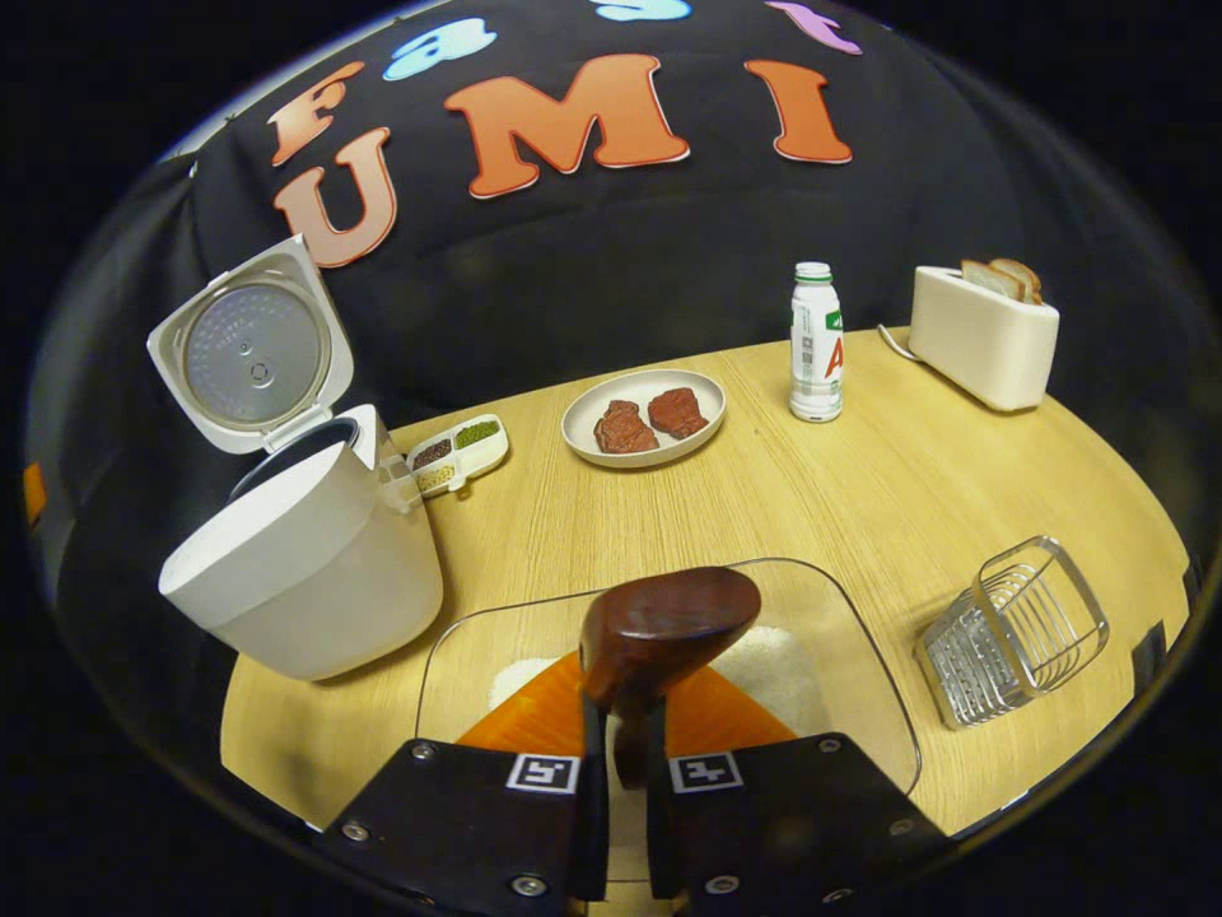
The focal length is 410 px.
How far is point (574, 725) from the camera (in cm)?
8.5
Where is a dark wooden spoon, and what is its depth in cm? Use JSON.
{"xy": [660, 653], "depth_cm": 6.9}
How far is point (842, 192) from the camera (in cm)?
47.9
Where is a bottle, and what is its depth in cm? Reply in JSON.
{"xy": [817, 316], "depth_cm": 35.6}
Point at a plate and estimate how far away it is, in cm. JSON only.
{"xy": [637, 386], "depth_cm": 57.2}
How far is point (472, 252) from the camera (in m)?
0.564
